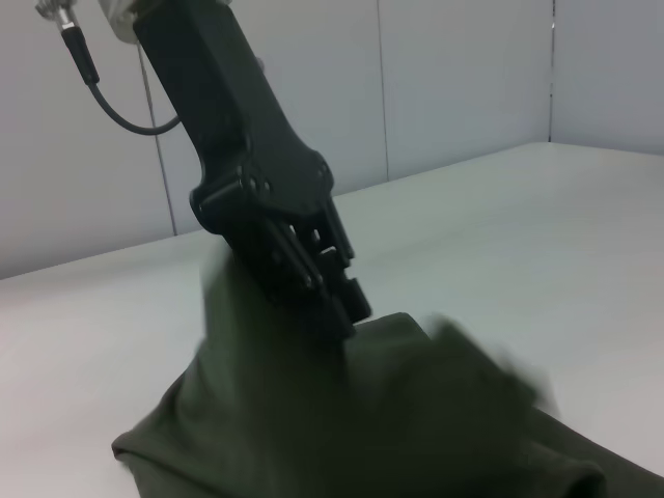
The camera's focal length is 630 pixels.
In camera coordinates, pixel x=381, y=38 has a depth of 39.8 inches.
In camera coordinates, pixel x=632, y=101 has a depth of 42.1 inches.
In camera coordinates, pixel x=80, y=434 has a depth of 17.7 inches.
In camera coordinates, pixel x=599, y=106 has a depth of 44.5 inches.
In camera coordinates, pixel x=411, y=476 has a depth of 14.6 inches.
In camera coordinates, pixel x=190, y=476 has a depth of 15.3 inches.
